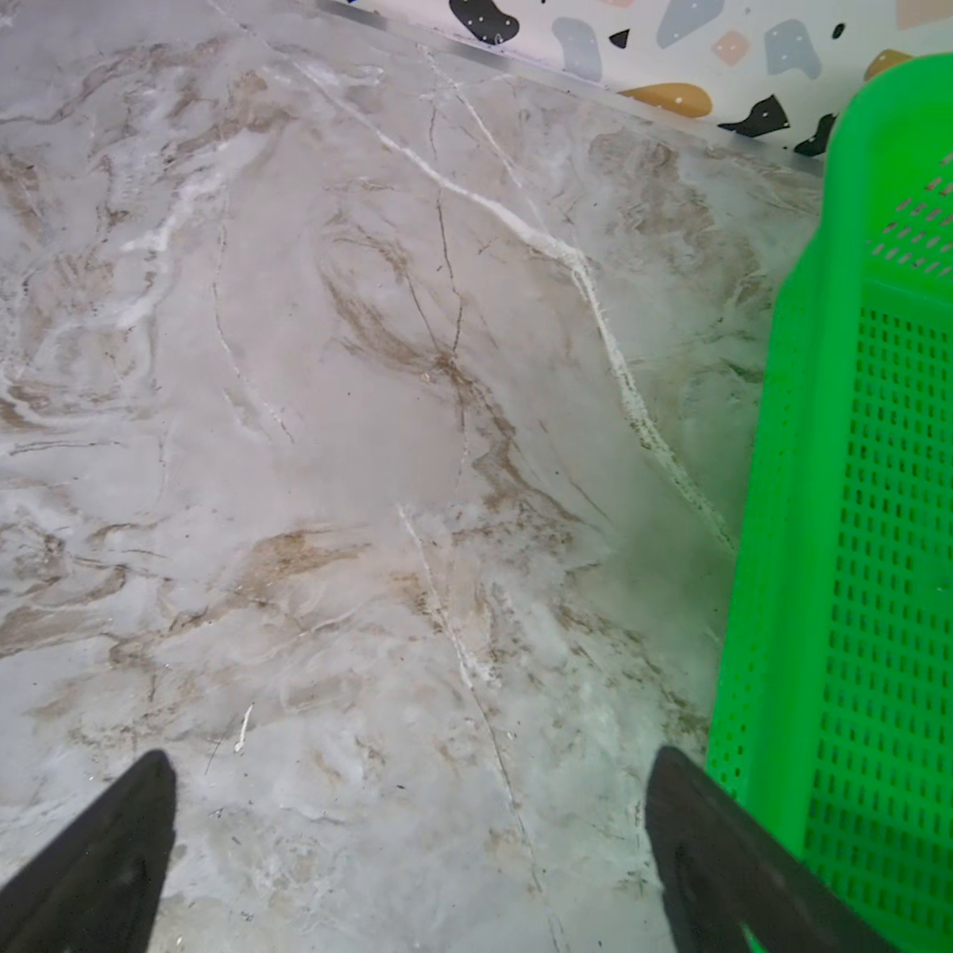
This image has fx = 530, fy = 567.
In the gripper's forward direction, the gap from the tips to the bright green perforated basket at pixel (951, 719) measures 4.3 inches.
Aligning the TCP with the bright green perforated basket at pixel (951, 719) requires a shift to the right.
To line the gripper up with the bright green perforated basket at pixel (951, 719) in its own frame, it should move 9.6 inches right and 4.5 inches down.
